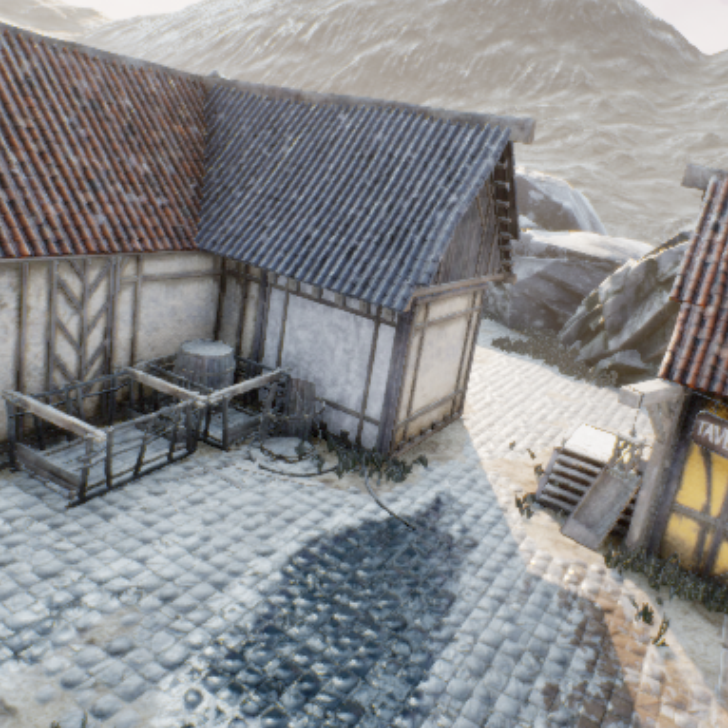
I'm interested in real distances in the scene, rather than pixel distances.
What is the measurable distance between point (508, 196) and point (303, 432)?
579 cm

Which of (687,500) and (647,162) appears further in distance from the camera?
(647,162)

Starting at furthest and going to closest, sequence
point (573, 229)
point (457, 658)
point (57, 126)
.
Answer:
point (573, 229)
point (57, 126)
point (457, 658)

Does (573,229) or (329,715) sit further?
(573,229)

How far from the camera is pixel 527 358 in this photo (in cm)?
1799

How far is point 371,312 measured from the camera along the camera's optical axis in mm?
10393

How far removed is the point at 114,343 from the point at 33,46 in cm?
518

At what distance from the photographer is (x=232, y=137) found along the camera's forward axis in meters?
12.4

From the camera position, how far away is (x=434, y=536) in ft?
29.4

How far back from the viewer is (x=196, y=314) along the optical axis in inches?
466

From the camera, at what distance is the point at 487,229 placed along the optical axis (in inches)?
453

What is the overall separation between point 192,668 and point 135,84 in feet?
34.1

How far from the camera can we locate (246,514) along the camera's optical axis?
29.6 feet

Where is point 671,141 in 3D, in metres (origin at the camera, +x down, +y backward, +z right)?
(-27.38, -68.15, 37.85)

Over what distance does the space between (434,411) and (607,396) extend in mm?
6366

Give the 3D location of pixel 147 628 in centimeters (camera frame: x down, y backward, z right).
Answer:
(268, -696, -217)

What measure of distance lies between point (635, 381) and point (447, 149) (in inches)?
381

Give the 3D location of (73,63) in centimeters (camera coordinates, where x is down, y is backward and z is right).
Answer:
(-532, -1104, -503)

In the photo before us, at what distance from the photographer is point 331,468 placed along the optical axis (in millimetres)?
10344

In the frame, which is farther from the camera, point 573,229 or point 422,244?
point 573,229

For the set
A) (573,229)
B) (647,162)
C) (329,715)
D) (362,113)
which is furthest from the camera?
(647,162)

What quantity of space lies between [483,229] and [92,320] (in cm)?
683

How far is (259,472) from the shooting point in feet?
32.9
